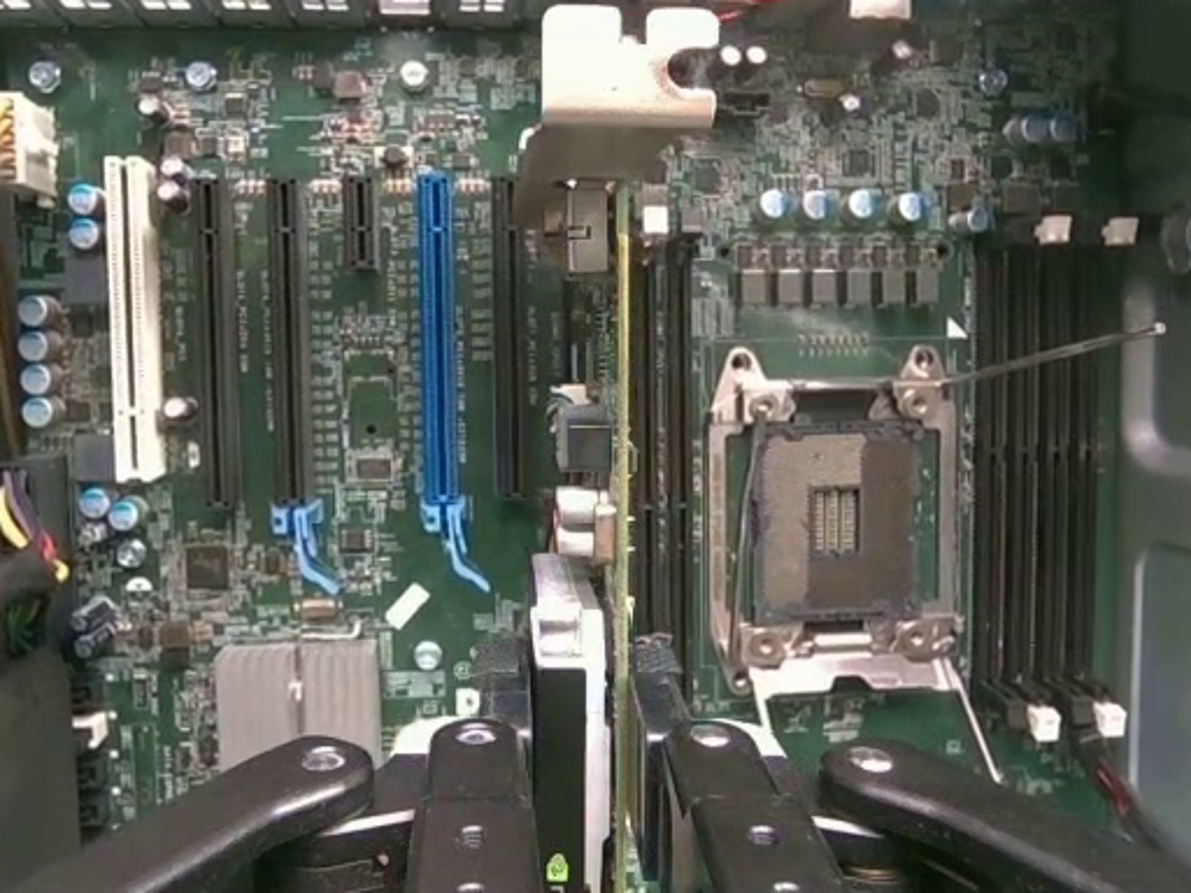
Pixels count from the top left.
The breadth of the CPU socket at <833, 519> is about 8 centimeters.
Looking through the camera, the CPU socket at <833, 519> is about 27 centimeters away.
